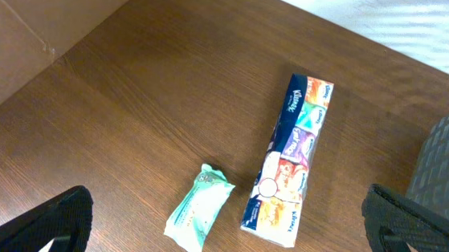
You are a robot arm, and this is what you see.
What's the forward offset of the pale green wipes packet located at <191, 219> from the fingertips along the tool axis? Answer in cm.
Answer: 19.3 centimetres.
What advance is still needed to bring the fingertips level with the long colourful tissue pack located at <271, 217>? Answer in cm.
Answer: 17.9 centimetres.
Move the end effector until it points at the pale green wipes packet located at <191, 219> — how far in each direction, sideways and vertical? Answer in cm.
Answer: Left: 6.6 centimetres, down: 23.4 centimetres.
